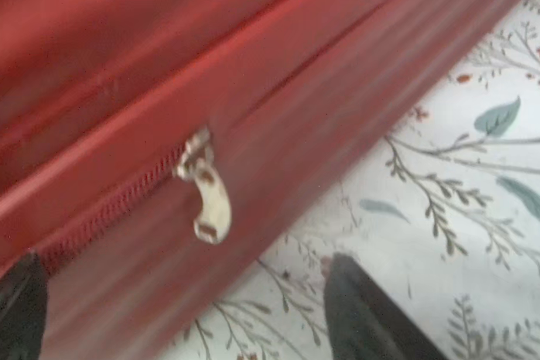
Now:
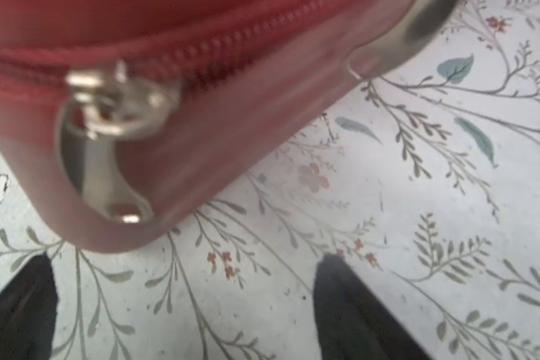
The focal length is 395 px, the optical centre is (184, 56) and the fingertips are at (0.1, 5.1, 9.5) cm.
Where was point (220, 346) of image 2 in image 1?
out of view
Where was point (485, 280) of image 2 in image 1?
out of view
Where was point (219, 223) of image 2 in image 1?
[246, 325]
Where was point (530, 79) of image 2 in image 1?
out of view
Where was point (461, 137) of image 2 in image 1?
[504, 200]
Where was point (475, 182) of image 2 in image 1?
[523, 254]
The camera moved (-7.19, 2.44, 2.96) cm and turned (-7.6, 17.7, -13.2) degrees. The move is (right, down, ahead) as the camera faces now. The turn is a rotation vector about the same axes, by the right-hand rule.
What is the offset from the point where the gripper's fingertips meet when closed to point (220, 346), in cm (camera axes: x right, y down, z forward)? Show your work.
Same point in image 1: out of view, so can't triangulate
Estimated depth: about 14.6 cm
Right of the camera: about 1.3 cm
Down from the camera: about 10.1 cm
From the fingertips = (right, down, depth) - fingertips = (1.3, 10.1, 14.6) - (0.1, 5.1, 9.5) = (1.2, 5.0, 5.1) cm
If I closed now, would that point be between the fingertips? no
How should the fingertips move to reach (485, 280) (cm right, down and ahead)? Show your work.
Same point in image 1: out of view, so can't triangulate
Estimated depth: about 16.5 cm
Right of the camera: about 12.7 cm
Down from the camera: about 8.8 cm
From the fingertips = (right, down, depth) - fingertips = (12.7, 8.8, 16.5) - (0.1, 5.1, 9.5) = (12.6, 3.7, 7.0) cm
If I closed now, would that point be between the fingertips? no
